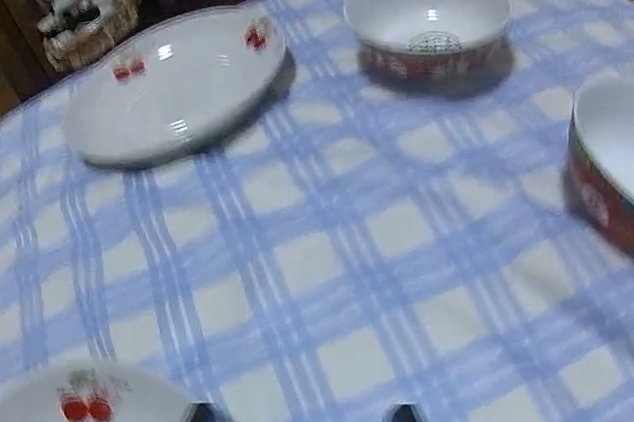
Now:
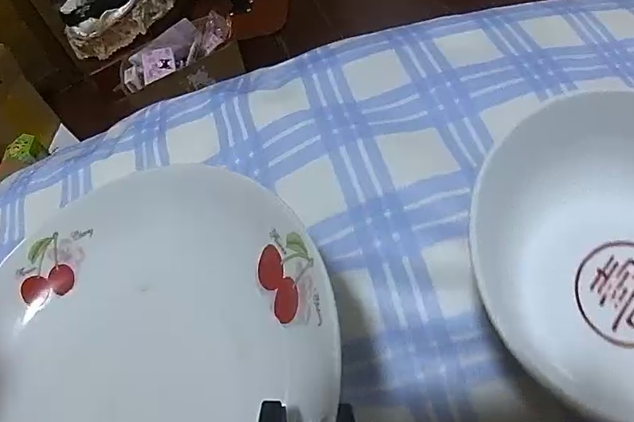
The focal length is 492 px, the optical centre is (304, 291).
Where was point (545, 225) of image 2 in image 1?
[387, 30]
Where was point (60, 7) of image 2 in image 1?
[38, 24]
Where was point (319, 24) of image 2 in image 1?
hidden
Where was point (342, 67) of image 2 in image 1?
out of view
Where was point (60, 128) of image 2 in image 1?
hidden
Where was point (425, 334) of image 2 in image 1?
[333, 78]
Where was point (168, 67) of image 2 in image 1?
hidden
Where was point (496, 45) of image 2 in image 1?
out of view
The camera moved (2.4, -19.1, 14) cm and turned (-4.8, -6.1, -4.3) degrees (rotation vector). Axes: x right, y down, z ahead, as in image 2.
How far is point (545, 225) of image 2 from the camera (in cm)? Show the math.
Match in image 1: (387, 30)
Lens distortion: too large to triangulate
Depth ≈ 15.9 cm
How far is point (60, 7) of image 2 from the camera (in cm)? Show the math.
Match in image 1: (38, 24)
Lens distortion: too large to triangulate
Depth ≈ 93.4 cm
